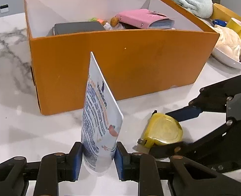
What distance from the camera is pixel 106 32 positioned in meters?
0.179

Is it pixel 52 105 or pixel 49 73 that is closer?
pixel 49 73

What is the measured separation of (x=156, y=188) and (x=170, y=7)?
1.270 feet

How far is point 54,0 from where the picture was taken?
12.17 inches

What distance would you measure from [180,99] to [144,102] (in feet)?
0.234

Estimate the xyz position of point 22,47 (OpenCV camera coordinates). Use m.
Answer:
(-0.199, -0.105, 0.328)

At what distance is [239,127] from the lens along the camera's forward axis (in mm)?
153

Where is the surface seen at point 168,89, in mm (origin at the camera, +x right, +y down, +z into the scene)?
(87, -15, 322)

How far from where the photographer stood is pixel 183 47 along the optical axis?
0.828 ft

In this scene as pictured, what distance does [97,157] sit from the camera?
0.117 meters

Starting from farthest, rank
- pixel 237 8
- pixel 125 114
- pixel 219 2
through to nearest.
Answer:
pixel 237 8 → pixel 219 2 → pixel 125 114

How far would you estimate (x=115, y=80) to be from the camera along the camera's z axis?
0.787 feet

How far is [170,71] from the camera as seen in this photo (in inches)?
11.07

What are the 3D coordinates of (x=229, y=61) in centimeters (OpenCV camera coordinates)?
(28.0, -9.2, 40.3)

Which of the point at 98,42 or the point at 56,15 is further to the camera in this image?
the point at 56,15

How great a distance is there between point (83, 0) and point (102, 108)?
320mm

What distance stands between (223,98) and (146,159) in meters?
0.163

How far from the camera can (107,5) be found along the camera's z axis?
367mm

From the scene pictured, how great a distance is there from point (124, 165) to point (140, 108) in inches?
7.03

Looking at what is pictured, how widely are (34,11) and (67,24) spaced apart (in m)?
0.118

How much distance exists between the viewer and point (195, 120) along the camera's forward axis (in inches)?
11.16

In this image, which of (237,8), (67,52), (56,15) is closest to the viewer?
(67,52)
